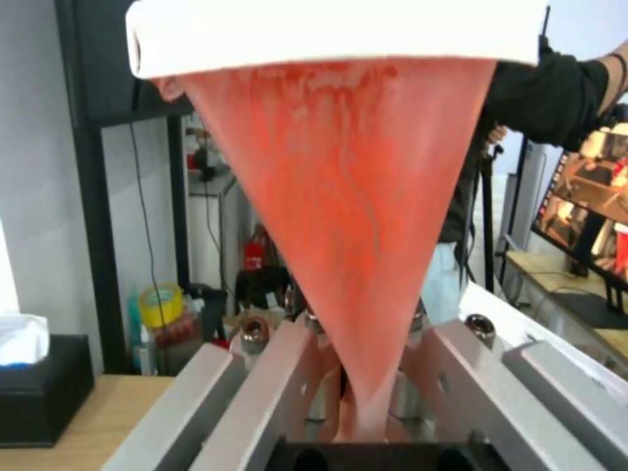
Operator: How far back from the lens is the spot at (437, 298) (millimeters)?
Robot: I'd estimate 931 mm.
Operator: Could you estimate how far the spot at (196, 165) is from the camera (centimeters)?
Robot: Roughly 190 cm from the viewpoint.
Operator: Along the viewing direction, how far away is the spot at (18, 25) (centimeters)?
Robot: The camera is 61 cm from the spot at (18, 25).
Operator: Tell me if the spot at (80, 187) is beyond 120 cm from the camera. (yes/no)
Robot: no
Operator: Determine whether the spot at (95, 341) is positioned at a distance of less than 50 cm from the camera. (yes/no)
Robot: no
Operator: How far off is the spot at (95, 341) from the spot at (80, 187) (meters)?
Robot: Just about 0.35 m.
